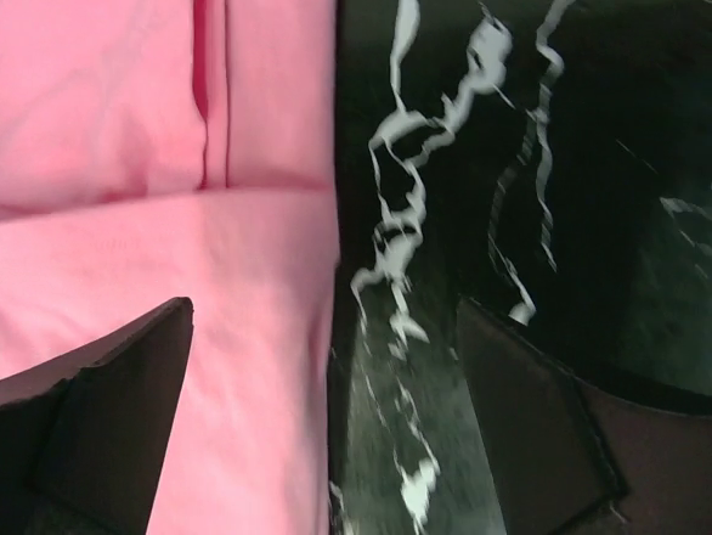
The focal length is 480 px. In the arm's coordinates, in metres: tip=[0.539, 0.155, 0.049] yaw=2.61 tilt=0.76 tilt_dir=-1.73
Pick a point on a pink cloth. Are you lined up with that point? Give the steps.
Pink cloth: pixel (133, 100)
Where the gripper would land if it went straight down: (351, 286)
Offset right in the picture ≈ -0.082 m
Offset up in the picture ≈ 0.070 m
Picture right, in the arm's axes = (cos(yaw), sin(yaw)) = (cos(2.61), sin(2.61)) = (-0.862, 0.507)
Picture up, in the arm's axes = (-sin(yaw), cos(yaw)) = (-0.507, -0.862)
Move = offset right · picture right + offset up · picture up = -0.082 · (-0.862, 0.507) + 0.070 · (-0.507, -0.862) = (0.035, -0.102) m
New position = tip + move = (0.539, 0.155) + (0.035, -0.102) = (0.574, 0.053) m
Distance to move = √(0.035² + (-0.102)²) = 0.108 m
Lined up (within 0.02 m)? 0.108 ≥ 0.02, so no
